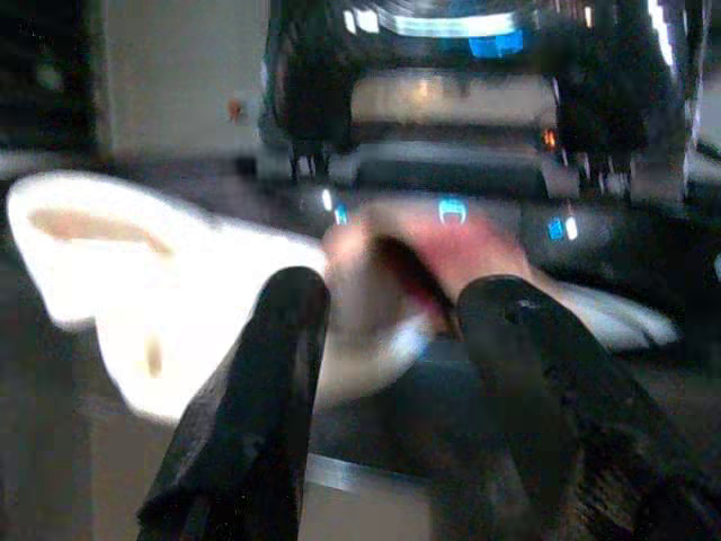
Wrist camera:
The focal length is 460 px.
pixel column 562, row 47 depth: 43.3 cm
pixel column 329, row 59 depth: 48.0 cm
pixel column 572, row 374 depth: 6.3 cm
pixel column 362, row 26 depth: 46.5 cm
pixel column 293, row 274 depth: 9.2 cm
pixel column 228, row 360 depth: 6.7 cm
